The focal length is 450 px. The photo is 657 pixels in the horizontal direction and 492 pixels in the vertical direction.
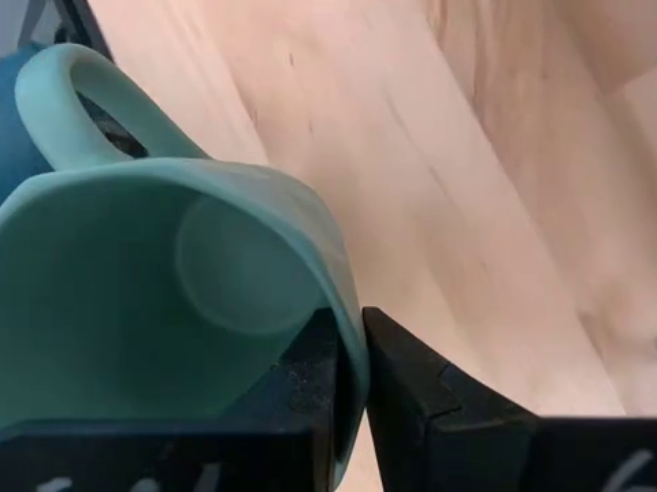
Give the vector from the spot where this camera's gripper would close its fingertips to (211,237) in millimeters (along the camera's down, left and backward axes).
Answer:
(-23, 45, -39)

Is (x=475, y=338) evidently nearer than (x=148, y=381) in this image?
No

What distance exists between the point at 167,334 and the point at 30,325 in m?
0.044

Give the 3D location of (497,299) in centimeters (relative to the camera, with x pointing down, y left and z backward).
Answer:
(2.3, -7.0, -18.7)

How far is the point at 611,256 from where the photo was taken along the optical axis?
17.6 centimetres

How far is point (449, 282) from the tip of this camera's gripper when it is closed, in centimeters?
9.5

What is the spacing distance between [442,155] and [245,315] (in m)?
0.107

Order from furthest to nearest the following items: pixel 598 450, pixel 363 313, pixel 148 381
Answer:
1. pixel 148 381
2. pixel 363 313
3. pixel 598 450

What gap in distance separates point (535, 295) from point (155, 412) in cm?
14.9

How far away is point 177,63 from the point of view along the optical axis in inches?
8.81

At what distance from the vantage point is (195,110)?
0.222 m

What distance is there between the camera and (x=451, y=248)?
0.629ft

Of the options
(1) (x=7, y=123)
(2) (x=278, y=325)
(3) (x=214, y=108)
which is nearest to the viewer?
(2) (x=278, y=325)

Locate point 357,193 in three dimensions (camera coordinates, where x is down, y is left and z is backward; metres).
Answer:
(-0.024, -0.013, -0.201)

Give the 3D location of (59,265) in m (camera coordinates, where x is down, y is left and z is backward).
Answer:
(0.005, 0.071, -0.113)

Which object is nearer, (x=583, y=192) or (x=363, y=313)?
(x=363, y=313)

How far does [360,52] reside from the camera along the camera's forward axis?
20.0 centimetres

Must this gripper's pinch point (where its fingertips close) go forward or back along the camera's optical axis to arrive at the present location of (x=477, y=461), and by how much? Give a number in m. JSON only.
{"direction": "back", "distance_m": 0.061}

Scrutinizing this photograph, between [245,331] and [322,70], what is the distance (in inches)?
4.91

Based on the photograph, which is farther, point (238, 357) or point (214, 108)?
point (214, 108)

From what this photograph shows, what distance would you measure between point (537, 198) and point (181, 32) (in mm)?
188

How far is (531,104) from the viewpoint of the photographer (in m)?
0.184

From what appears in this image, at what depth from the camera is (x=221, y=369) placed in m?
0.146

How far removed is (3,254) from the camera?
0.319 ft

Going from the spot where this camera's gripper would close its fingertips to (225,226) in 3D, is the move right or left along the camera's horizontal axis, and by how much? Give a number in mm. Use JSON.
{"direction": "left", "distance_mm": 40}

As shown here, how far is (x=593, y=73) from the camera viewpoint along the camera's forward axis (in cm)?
17.8
